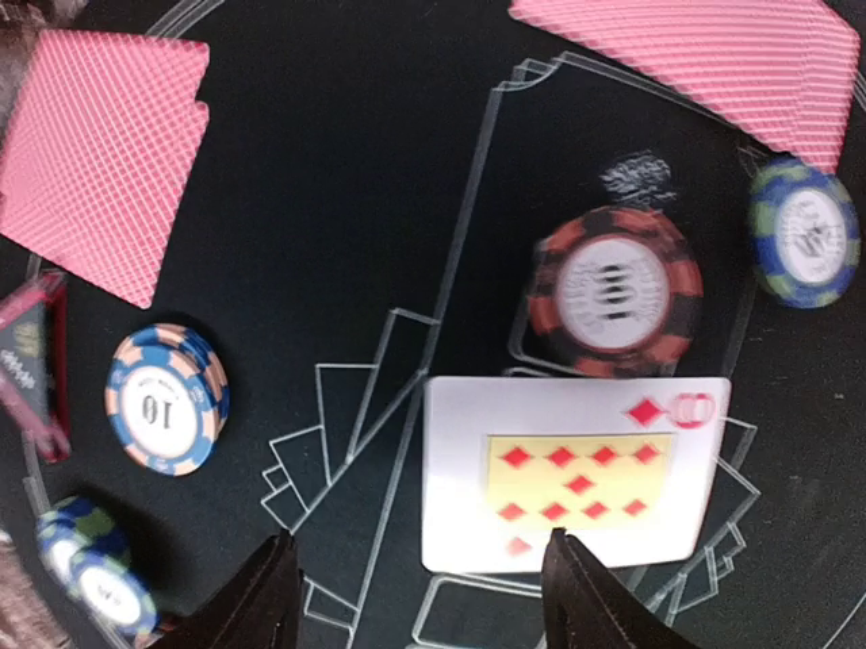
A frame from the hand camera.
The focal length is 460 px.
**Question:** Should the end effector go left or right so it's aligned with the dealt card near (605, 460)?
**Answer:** Right

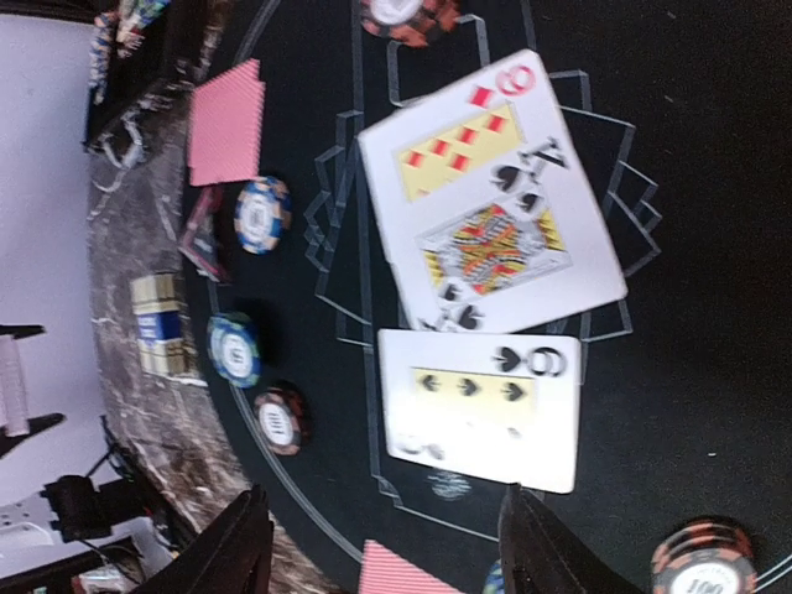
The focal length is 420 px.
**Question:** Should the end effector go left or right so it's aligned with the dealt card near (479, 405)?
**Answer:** Right

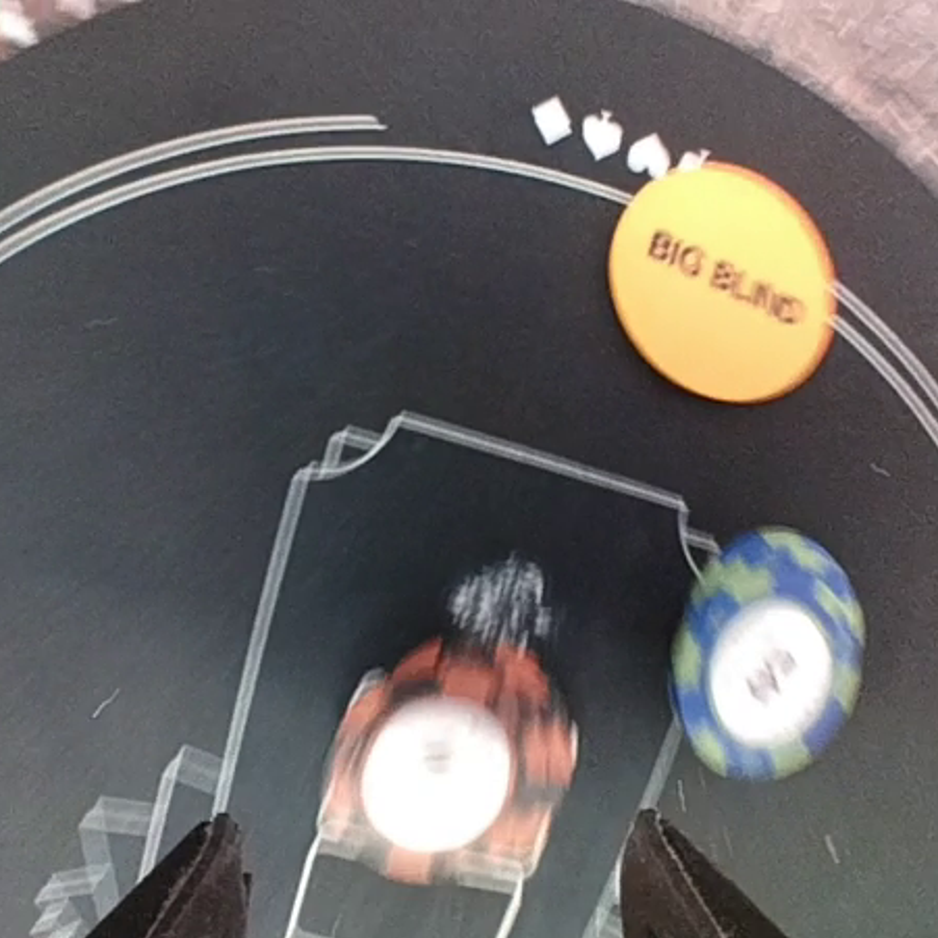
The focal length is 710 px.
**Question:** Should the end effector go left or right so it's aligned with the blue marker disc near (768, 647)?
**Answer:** Right

